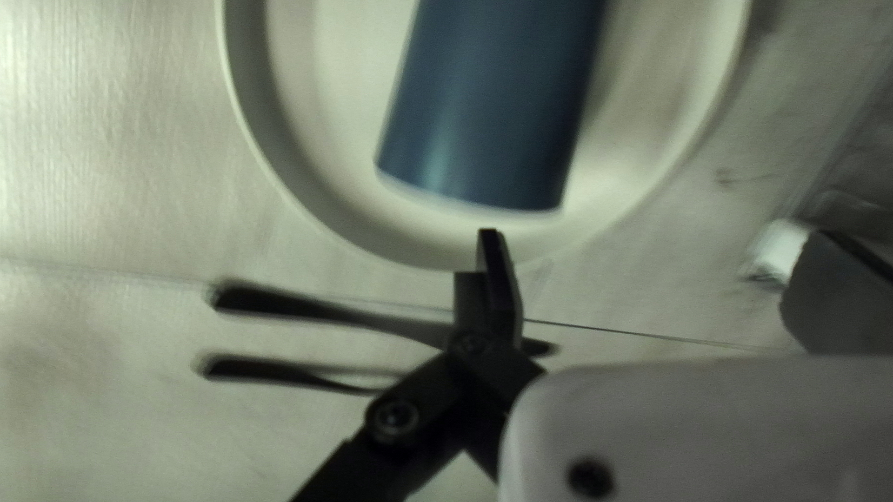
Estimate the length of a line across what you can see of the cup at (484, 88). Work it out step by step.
Physical size ≈ 8.3 cm
Endpoints: (401, 70), (582, 111)
Apparent size = √((582 − 401)² + (111 − 70)²) = 186 px
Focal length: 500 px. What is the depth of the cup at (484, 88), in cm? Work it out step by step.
Depth = focal length × physical size ÷ apparent size = 500 × 8.3 ÷ 186 = 22.3 cm
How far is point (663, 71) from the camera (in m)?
0.28
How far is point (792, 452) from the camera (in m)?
0.07
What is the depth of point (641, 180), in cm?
29.7
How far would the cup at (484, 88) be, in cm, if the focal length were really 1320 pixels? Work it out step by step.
Depth = focal length × physical size ÷ apparent size = 1320 × 8.3 ÷ 186 = 58.9 cm
